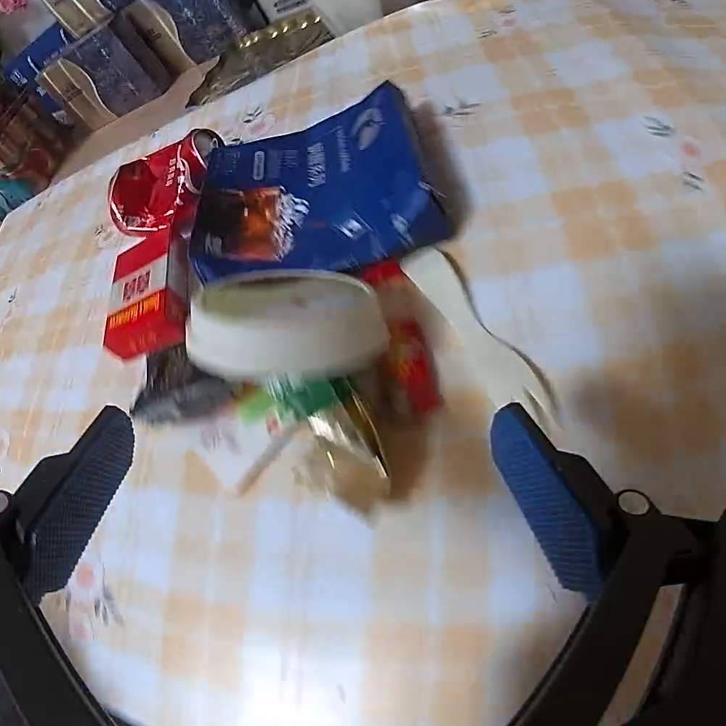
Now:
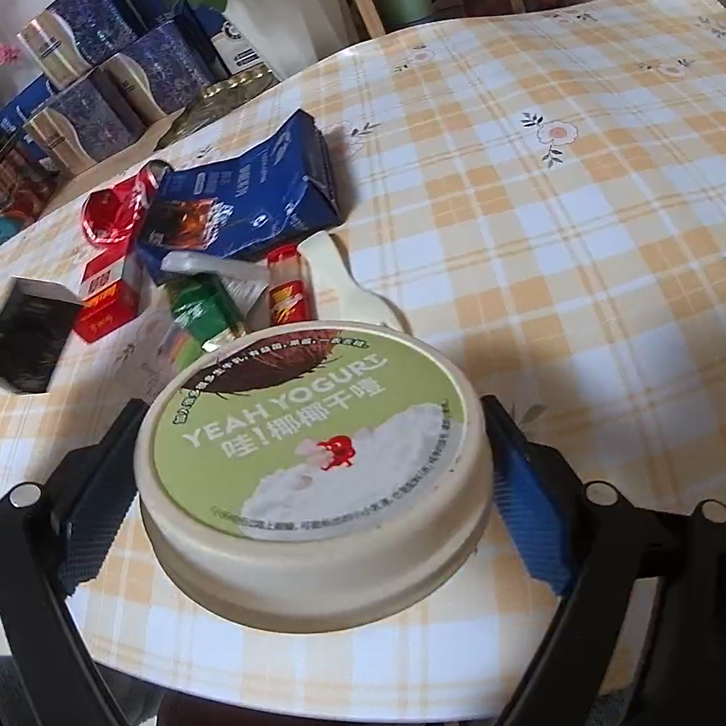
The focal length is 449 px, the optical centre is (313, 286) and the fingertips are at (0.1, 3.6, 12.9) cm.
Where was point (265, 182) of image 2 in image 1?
[349, 173]
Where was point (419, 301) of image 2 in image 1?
[564, 363]
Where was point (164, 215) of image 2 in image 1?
[219, 208]
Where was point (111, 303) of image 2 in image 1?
[154, 318]
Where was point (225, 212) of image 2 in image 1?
[299, 208]
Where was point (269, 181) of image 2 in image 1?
[355, 172]
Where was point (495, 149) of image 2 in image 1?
[624, 159]
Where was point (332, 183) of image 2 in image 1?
[435, 181]
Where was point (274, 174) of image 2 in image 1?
[361, 163]
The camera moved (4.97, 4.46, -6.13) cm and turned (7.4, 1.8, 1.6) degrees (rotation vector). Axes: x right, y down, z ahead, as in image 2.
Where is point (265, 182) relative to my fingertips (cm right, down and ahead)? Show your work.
Same point in image 1: (349, 173)
Lens distortion: small
With the camera's turn undone = (349, 173) rotated by (-7.4, -1.8, -1.6) degrees = (332, 232)
Disparity in x = 332 - 265 = 67 px
Pixels from centre = 332 - 313 = 19 px
Depth = (focal length × move right - pixels from centre × move ahead) / disparity = (449 × 4.97 - 19 × (-6.13)) / 67 = (2231.53 - (-116.47)) / 67 = 2348 / 67 = 35.0 cm
Right of the camera ≈ -3.8 cm
Down from the camera ≈ -8.3 cm
From the fingertips = (right, down, depth) - fingertips = (-3.8, -8.3, 35.0) - (0.1, 3.6, 12.9) = (-3.9, -11.9, 22.1) cm
Between the fingers? no
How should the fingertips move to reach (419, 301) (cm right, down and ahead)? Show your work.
Same point in image 1: (564, 363)
Lens distortion: too large to triangulate
Estimated depth ≈ 23.2 cm
Right of the camera = (x - centre x) × depth / focal length = (419 - 313) × 23.2 / 449 = 5.5 cm
Down from the camera = (y - centre y) × depth / focal length = (301 - 286) × 23.2 / 449 = 0.8 cm
From the fingertips = (right, down, depth) - fingertips = (5.5, 0.8, 23.2) - (0.1, 3.6, 12.9) = (5.4, -2.8, 10.3) cm
Between the fingers? no
